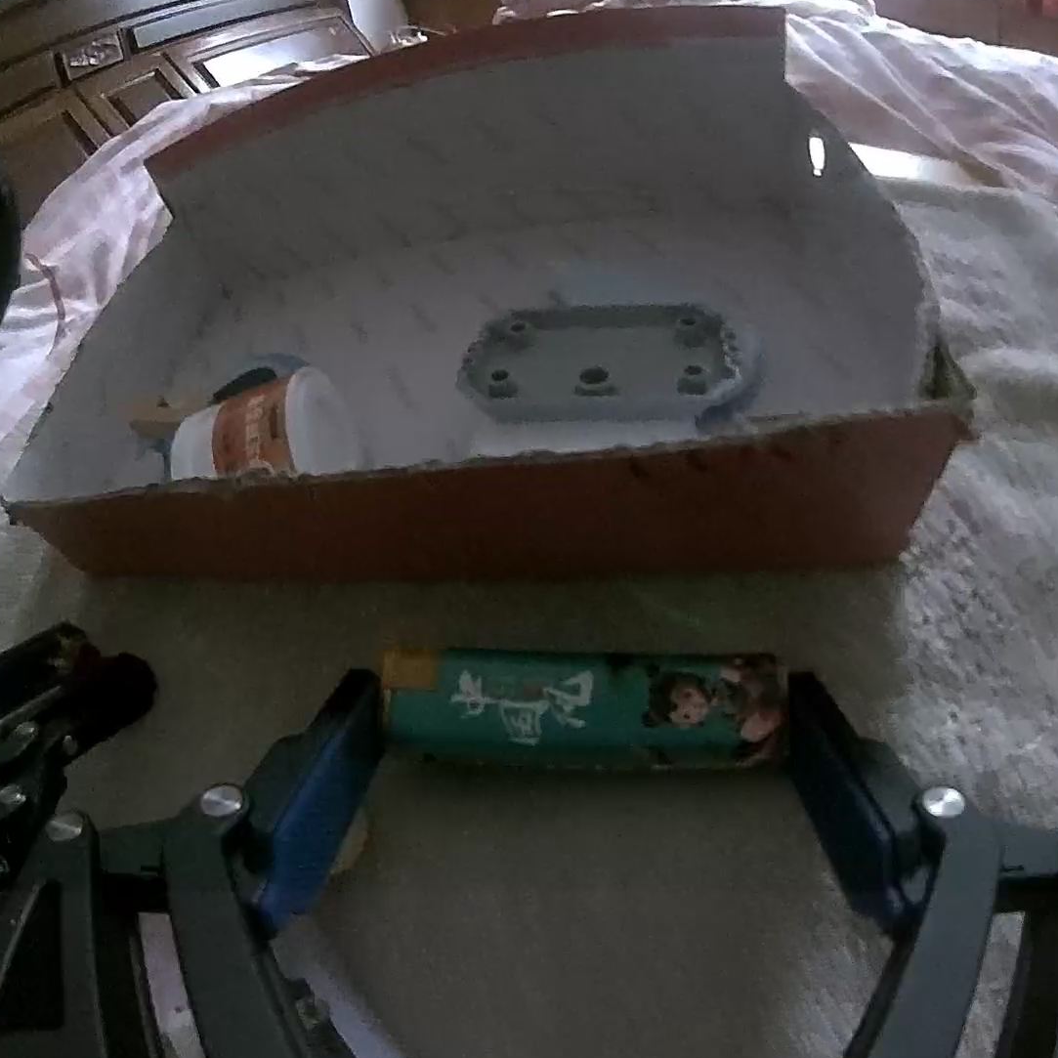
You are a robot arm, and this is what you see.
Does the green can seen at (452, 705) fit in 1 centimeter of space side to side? no
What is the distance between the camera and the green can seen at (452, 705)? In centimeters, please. 10.8
